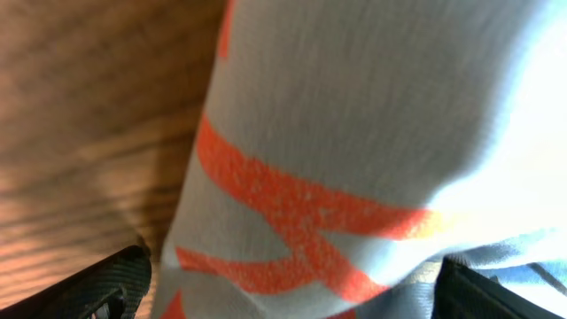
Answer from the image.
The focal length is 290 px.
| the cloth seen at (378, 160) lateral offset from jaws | 0.021 metres to the right. |
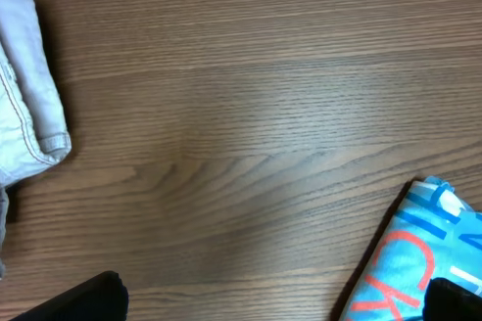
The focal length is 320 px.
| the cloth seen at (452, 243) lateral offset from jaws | 0.164 metres to the right. |
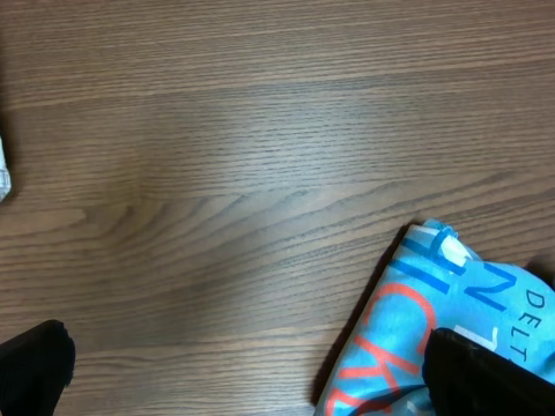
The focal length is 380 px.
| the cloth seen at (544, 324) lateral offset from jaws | 0.229 metres to the right. |
